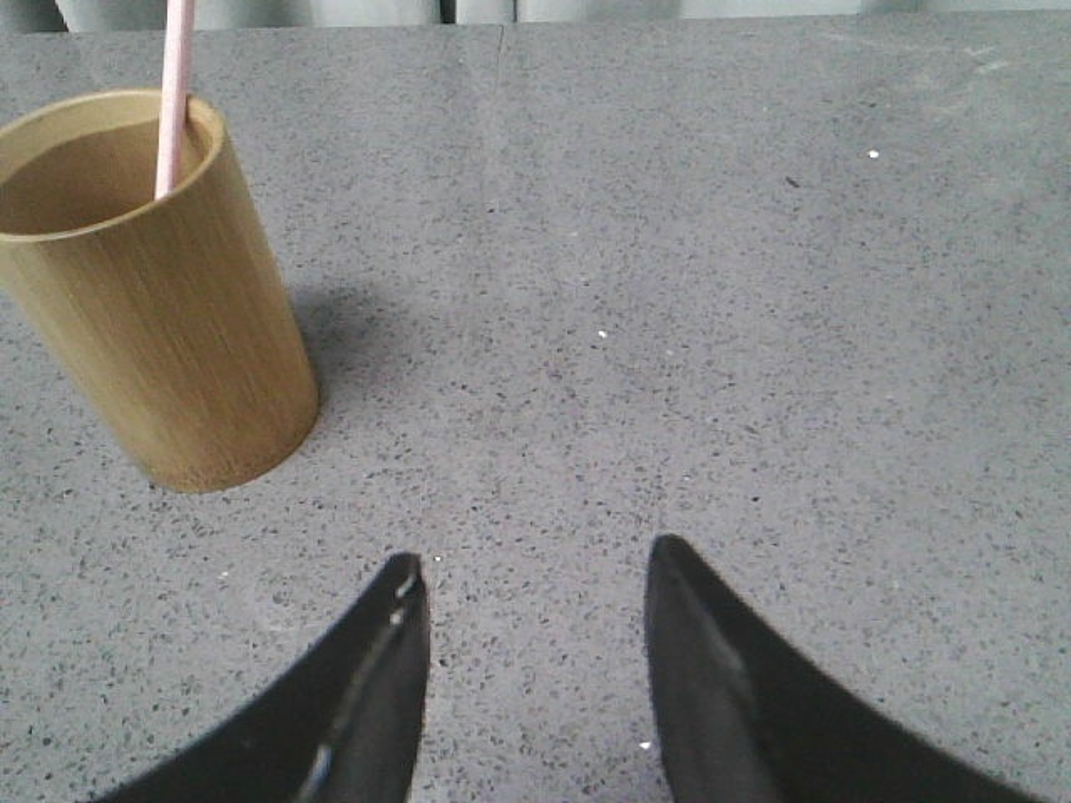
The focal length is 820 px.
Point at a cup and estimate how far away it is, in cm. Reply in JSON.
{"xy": [158, 300], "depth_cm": 25.1}
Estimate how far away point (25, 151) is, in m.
0.272
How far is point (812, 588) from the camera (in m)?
0.290
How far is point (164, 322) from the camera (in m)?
0.257
